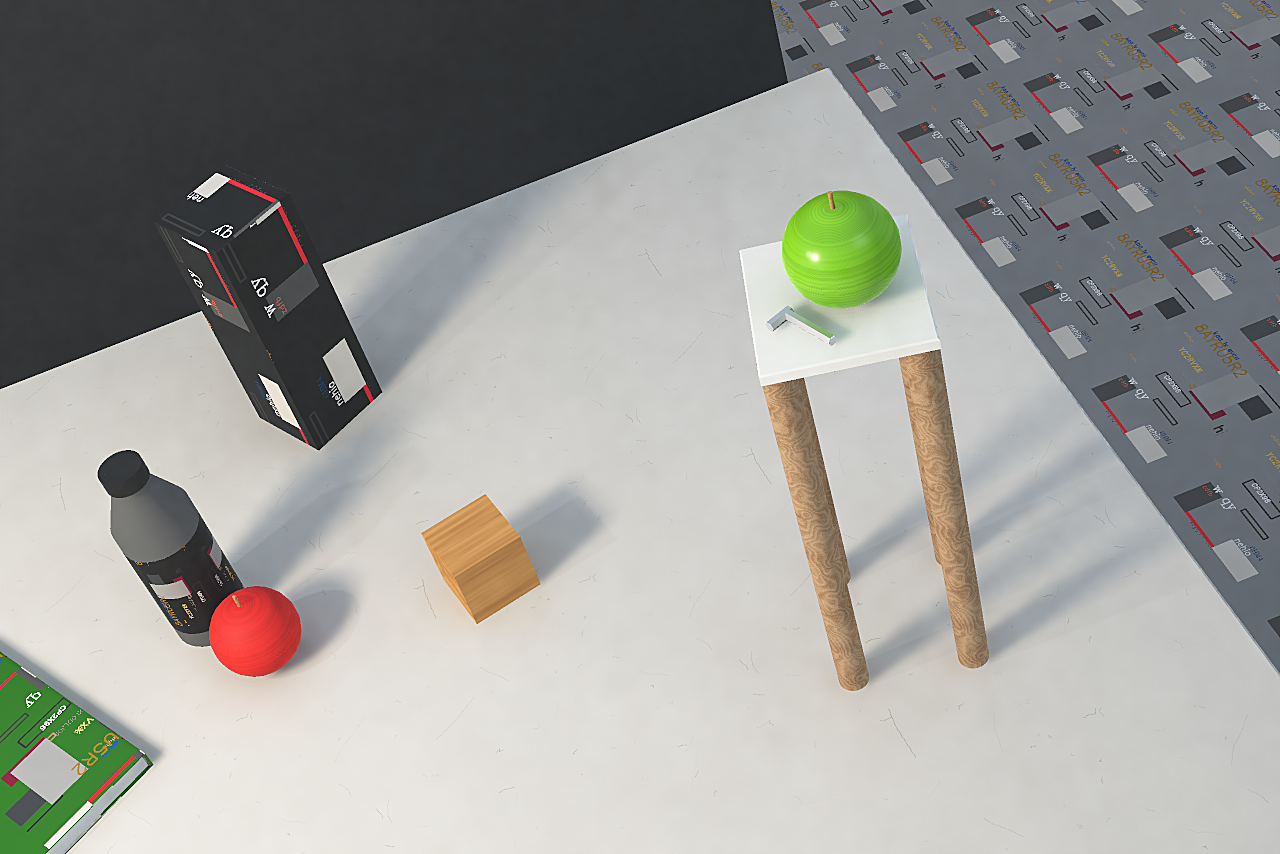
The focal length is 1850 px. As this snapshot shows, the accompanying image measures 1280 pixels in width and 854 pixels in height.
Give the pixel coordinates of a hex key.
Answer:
[800, 323]

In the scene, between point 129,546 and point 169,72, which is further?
point 169,72

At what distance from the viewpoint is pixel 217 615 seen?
4.026 feet

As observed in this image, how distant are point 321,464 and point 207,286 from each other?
162 millimetres

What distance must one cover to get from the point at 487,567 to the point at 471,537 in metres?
0.02

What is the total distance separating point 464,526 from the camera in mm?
1233

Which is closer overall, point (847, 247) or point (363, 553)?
point (847, 247)

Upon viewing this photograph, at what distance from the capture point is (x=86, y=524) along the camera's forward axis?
1.40 metres

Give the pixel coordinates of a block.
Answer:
(481,558)

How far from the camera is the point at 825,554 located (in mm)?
1040

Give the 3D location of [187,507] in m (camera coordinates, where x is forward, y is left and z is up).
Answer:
(1.219, 0.299, -0.053)

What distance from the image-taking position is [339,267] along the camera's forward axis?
1.54 meters

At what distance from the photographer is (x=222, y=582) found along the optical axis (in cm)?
126.0

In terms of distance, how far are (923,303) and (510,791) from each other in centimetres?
41.3

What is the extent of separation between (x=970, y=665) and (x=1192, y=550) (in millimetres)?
1017

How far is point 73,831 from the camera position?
3.894 ft

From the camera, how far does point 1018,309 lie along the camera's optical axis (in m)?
2.37

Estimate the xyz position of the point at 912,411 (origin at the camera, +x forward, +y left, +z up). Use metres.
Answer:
(1.084, -0.160, 0.009)

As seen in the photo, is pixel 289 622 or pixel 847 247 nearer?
pixel 847 247
